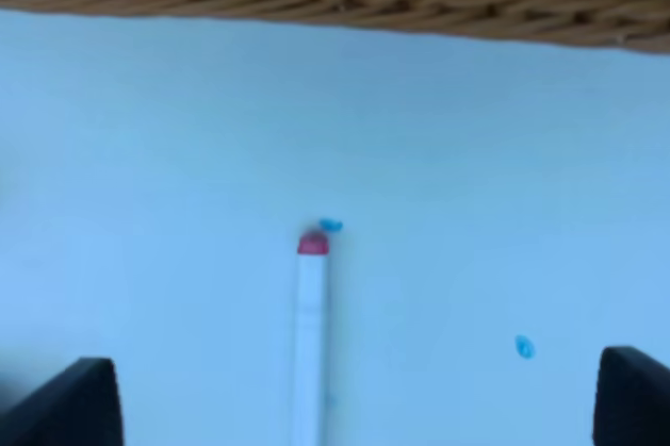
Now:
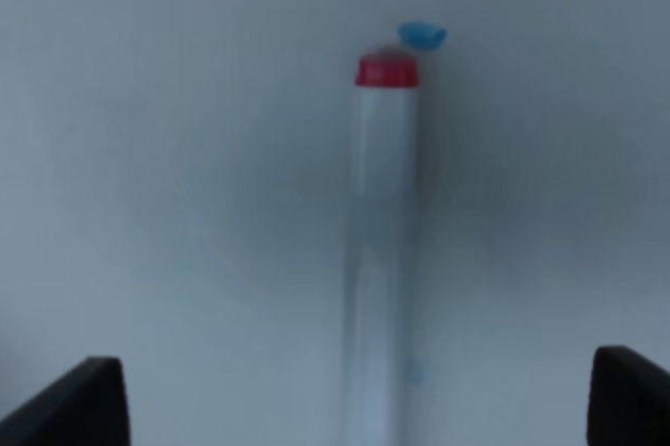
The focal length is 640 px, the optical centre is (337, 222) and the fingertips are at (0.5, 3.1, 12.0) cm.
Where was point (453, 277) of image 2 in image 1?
[352, 346]
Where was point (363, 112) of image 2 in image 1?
[301, 266]
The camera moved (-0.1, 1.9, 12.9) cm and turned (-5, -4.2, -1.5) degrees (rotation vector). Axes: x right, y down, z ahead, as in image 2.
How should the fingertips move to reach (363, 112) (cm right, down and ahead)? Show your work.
In image 1: (301, 266)
Lens distortion: small
Without the rotation = (301, 266) rotated by (5, 4.2, 1.5) degrees = (348, 210)
Parallax in y = 210 - 112 = 98 px
Pixels from centre = 210 - 222 = -12 px
Depth = (focal length * move down - pixels from centre * move ahead) / parallax = (640 * 1.9 - (-12) * 12.9) / 98 = (1216 - (-154.8)) / 98 = 1370.8 / 98 = 14.0 cm
Right of the camera = (x - centre x) * depth / focal length = (363 - 337) * 14.0 / 640 = 0.6 cm
Down from the camera = (y - centre y) * depth / focal length = (112 - 222) * 14.0 / 640 = -2.4 cm
From the fingertips = (right, down, depth) - fingertips = (0.6, -2.4, 14.0) - (0.5, 3.1, 12.0) = (0.1, -5.5, 2.0) cm
Between the fingers? no
